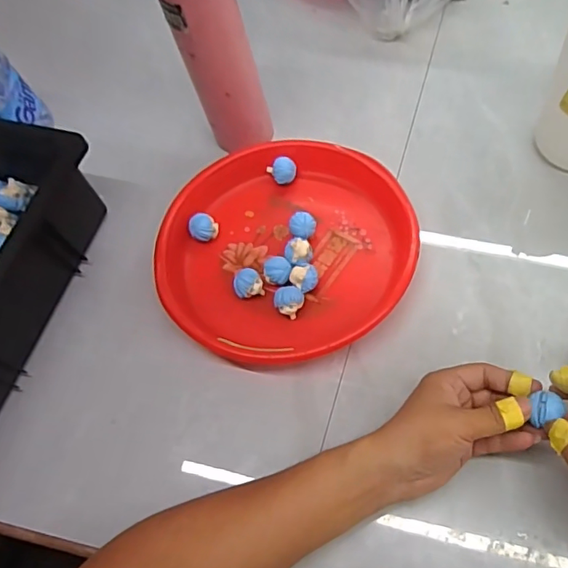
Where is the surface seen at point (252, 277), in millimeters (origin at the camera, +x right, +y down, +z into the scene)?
(-26, -2, 504)

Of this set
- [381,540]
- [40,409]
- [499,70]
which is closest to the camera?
[381,540]

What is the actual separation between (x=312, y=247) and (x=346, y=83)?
0.25m

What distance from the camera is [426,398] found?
36.6 cm

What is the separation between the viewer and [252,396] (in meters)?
0.47

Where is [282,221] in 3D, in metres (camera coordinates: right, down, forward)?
(0.004, -0.064, 0.561)

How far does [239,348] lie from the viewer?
45.8 cm

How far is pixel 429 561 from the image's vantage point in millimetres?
364

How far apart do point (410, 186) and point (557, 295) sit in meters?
0.20

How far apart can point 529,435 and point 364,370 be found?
0.16 meters

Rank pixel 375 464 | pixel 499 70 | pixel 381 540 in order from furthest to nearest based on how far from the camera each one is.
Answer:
1. pixel 499 70
2. pixel 381 540
3. pixel 375 464

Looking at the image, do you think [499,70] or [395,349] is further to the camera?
[499,70]

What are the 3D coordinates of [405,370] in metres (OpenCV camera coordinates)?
(0.116, 0.082, 0.449)

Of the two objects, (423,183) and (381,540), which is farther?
(423,183)

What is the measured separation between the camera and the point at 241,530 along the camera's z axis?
35.6cm

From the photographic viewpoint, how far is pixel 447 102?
0.60 m

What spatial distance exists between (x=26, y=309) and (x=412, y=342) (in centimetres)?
35.9

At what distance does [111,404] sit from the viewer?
0.49 m

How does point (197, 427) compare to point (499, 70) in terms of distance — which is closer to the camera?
point (197, 427)

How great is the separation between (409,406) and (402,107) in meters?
0.40

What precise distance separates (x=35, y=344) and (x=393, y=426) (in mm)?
367

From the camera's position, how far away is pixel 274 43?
2.331 ft

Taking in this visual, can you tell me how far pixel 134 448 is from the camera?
0.47 meters
